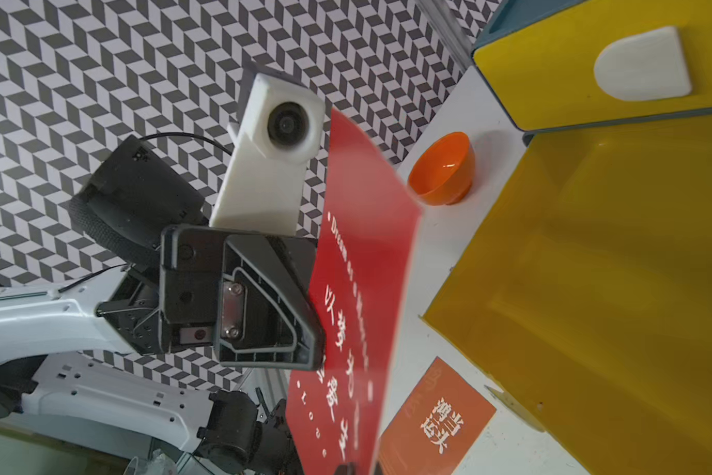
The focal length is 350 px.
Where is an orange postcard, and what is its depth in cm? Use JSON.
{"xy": [442, 417], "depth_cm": 36.1}
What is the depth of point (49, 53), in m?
0.532
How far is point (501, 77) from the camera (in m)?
0.227
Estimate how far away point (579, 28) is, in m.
0.171
